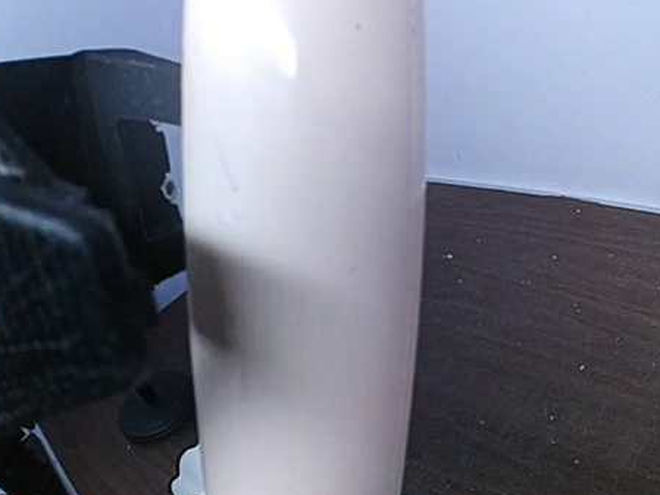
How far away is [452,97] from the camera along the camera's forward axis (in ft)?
2.441

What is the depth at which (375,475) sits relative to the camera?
0.208 ft

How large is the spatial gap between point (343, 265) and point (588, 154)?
696mm

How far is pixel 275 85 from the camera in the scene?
0.052 meters

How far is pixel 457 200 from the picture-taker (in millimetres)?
758

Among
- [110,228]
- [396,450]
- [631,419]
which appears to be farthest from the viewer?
[631,419]

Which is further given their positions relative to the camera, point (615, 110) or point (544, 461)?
point (615, 110)

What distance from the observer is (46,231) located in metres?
0.037

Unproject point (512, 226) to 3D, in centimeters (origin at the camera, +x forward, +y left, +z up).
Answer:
(65.6, -25.1, 2.8)

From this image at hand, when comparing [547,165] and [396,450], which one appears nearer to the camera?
[396,450]

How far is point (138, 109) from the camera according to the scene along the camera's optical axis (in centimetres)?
10.8

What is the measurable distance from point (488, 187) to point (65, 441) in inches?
28.38

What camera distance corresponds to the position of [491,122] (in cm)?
72.0

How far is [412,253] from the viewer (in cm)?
6.1

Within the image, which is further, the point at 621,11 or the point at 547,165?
the point at 547,165

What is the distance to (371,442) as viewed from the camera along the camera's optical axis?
0.062 metres

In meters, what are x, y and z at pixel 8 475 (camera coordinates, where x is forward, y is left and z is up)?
(0.440, 0.359, -0.259)

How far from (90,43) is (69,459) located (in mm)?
593

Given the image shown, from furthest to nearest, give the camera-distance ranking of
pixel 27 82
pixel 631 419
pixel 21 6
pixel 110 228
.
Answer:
pixel 21 6 → pixel 631 419 → pixel 27 82 → pixel 110 228

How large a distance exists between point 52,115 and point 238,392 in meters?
0.092

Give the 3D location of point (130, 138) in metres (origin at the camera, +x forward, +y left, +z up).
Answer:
(0.116, 0.050, 0.027)

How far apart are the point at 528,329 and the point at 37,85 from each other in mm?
498

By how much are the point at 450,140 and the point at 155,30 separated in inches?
20.33
